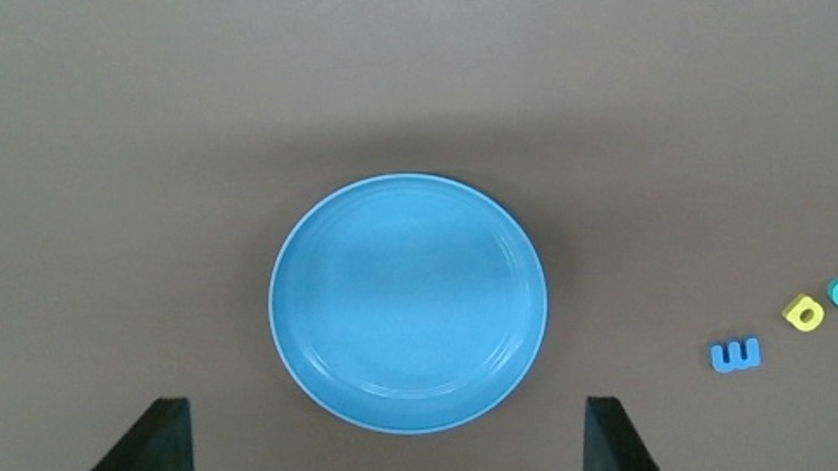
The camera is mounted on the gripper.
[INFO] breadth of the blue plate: 7.7 inches
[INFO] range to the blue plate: 19.4 inches
